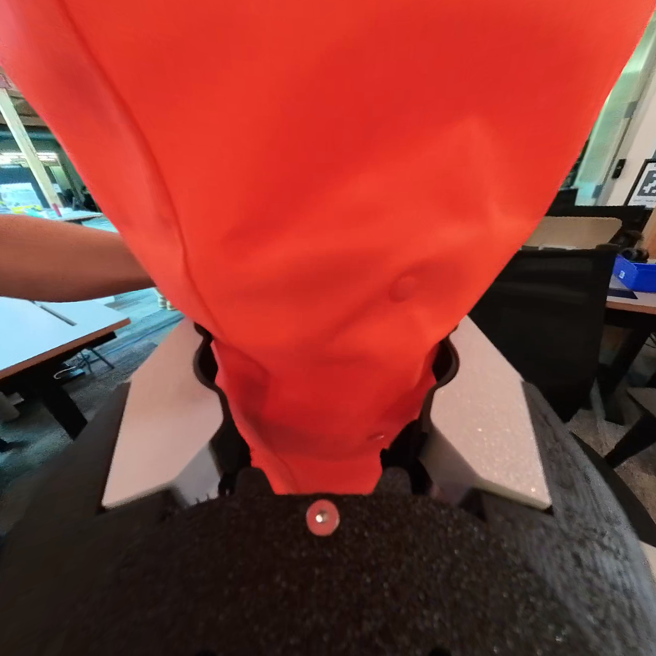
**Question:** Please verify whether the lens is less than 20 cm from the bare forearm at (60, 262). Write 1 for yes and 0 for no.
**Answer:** 0

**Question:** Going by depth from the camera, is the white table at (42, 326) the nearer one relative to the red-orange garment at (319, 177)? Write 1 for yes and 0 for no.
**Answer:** 0

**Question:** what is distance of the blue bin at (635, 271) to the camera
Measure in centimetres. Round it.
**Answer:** 124 cm

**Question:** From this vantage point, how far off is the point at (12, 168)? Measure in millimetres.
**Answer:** 4893 mm

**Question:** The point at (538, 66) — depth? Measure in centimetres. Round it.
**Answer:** 5 cm

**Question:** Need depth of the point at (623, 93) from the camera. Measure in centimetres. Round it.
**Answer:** 254 cm

